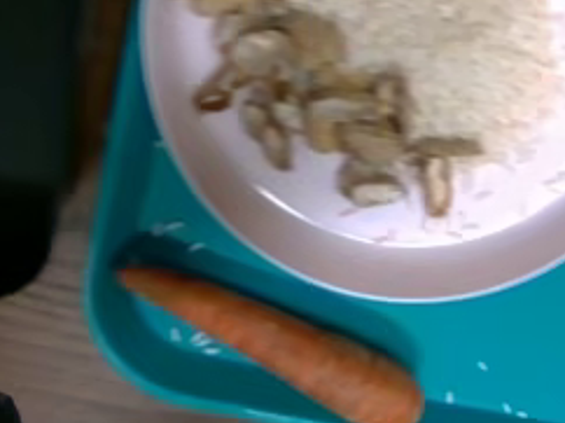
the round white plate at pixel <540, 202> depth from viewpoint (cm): 29
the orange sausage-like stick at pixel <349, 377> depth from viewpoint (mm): 284
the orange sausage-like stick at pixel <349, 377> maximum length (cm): 12
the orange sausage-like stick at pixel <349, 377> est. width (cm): 2
